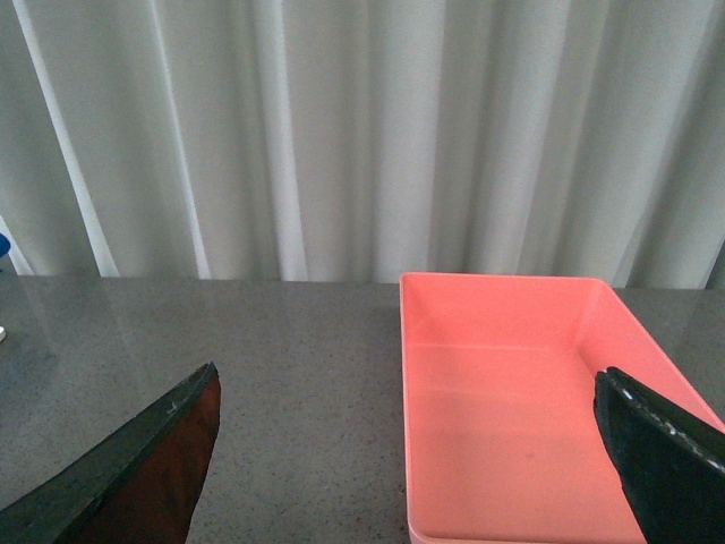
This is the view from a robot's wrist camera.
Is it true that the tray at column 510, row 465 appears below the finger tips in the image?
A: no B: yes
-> B
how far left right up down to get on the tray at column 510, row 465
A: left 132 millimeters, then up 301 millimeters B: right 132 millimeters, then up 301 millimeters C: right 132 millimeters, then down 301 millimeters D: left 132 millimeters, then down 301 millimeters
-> C
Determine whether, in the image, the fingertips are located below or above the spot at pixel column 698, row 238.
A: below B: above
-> A
